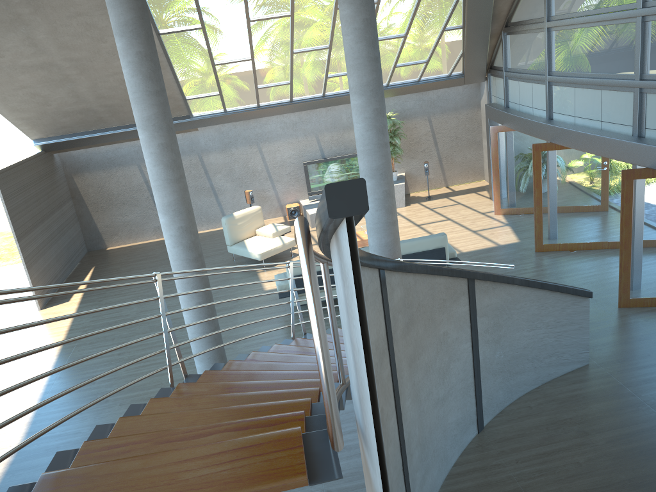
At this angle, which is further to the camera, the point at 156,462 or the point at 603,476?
the point at 603,476

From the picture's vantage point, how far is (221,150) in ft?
47.3

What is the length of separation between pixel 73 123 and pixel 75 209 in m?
2.85

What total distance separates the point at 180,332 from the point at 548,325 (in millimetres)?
5687

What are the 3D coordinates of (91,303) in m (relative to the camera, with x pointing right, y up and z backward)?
(-4.62, -1.12, -11.09)

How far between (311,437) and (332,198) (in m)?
1.08

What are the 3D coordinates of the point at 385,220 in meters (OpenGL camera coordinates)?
(0.67, 0.29, -6.59)

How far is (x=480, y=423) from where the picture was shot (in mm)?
5912

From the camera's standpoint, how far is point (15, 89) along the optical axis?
10.4 m

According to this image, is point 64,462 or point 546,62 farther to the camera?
point 546,62

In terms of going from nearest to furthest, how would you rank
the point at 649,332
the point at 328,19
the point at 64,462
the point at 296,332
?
the point at 64,462, the point at 649,332, the point at 296,332, the point at 328,19

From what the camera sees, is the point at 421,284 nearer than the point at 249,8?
Yes

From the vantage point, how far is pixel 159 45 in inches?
392

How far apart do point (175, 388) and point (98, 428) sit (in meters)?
0.73

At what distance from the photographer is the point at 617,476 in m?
5.11

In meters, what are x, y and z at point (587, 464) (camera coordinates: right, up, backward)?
(2.42, -2.03, -5.30)

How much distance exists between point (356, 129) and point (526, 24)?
19.9 ft

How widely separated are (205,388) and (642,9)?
711 cm

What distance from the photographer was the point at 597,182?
380 inches

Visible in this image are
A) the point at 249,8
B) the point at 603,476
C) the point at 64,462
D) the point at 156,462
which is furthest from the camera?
the point at 249,8

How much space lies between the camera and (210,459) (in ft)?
6.62

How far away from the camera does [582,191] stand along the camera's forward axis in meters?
9.78

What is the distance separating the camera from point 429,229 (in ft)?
40.7
